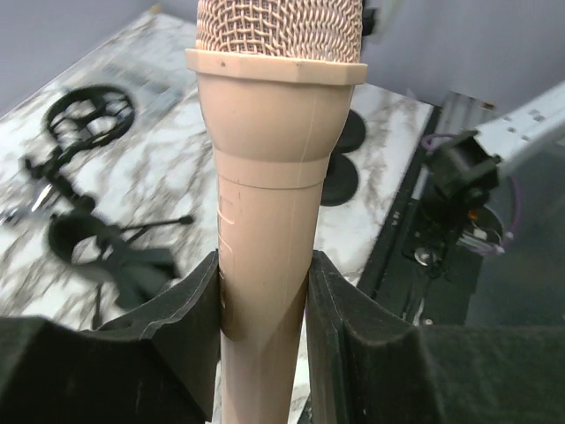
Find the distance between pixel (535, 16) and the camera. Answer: 55.4 centimeters.
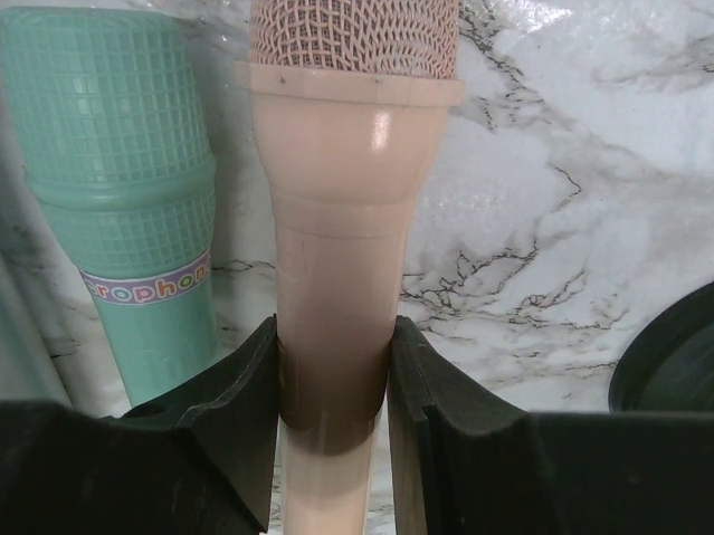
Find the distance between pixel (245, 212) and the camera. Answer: 15.1 centimeters.
